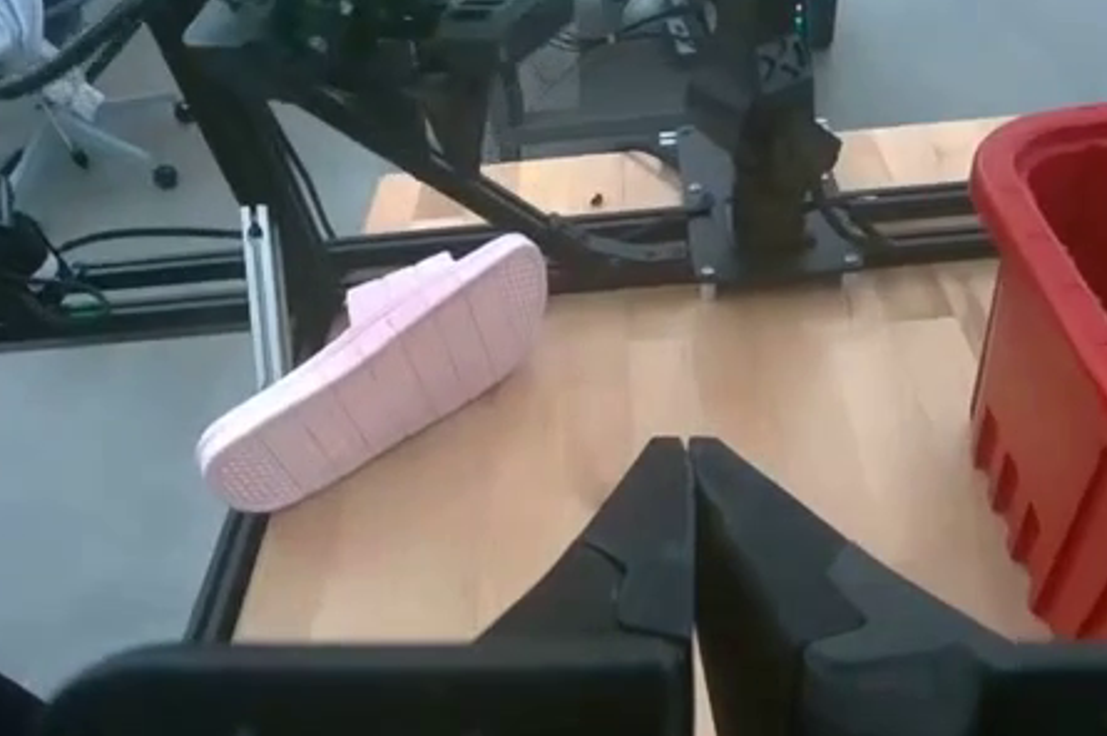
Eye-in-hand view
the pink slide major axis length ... 24.1 centimetres.
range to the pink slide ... 51.6 centimetres.
